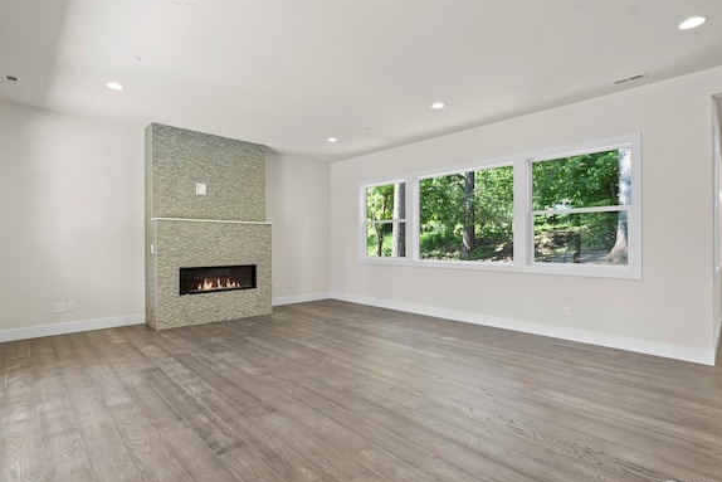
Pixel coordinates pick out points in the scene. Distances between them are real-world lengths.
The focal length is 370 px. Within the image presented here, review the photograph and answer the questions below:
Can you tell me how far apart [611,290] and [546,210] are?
3.85ft

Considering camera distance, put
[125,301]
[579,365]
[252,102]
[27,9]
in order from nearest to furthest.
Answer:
1. [27,9]
2. [579,365]
3. [252,102]
4. [125,301]

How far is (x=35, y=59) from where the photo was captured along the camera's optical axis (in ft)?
10.5

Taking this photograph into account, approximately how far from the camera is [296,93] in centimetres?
398

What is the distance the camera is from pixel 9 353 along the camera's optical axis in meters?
3.75

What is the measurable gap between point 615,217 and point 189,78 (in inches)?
187

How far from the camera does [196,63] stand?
325cm

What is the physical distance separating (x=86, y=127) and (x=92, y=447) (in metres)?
4.36

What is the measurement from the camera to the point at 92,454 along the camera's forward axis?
6.40 feet

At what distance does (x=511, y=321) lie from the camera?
486 cm

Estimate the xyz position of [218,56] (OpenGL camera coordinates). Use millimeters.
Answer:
(-1225, 1582, -3118)

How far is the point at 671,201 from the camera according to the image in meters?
3.70

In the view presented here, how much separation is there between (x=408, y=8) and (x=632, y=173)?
3067mm

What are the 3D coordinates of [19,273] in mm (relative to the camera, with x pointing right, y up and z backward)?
(-4088, -392, -4279)

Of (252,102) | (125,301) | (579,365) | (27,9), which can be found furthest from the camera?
(125,301)

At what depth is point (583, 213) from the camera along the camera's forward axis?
14.4 feet

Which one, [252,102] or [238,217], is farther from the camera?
[238,217]

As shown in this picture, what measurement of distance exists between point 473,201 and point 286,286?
3677 mm

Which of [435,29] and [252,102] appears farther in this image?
[252,102]

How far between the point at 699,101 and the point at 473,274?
296 cm

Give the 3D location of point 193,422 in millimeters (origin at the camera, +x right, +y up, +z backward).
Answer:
(-1080, -1163, -2317)

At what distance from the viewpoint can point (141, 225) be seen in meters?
5.18
